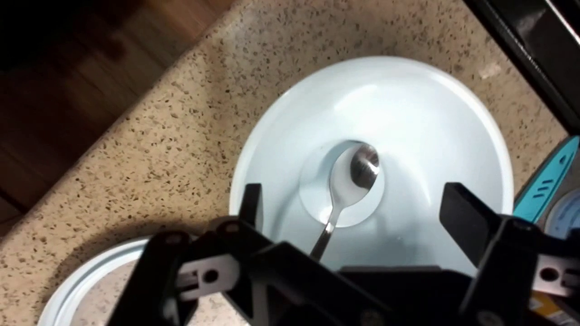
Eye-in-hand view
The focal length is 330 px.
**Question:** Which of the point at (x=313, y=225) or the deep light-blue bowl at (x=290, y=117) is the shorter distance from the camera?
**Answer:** deep light-blue bowl at (x=290, y=117)

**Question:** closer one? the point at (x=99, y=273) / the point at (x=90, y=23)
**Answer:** point at (x=99, y=273)

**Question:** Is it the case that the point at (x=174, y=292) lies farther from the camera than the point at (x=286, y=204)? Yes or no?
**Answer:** No

